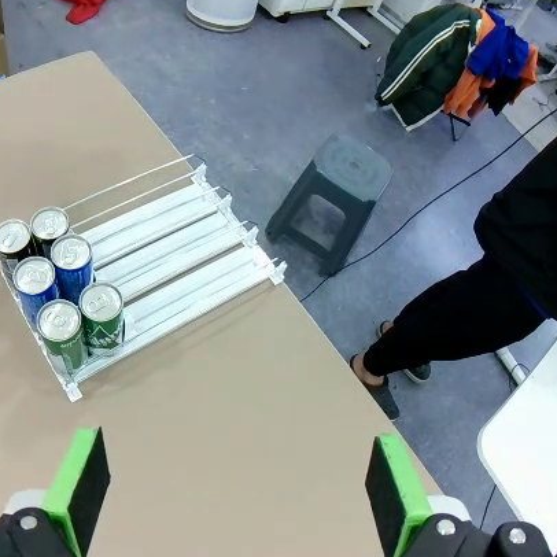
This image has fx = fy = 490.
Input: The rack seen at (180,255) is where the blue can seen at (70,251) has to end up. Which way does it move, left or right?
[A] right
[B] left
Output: [A]
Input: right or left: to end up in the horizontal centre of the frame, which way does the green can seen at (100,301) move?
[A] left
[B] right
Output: [B]
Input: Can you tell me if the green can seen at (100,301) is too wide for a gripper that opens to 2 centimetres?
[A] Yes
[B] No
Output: [A]
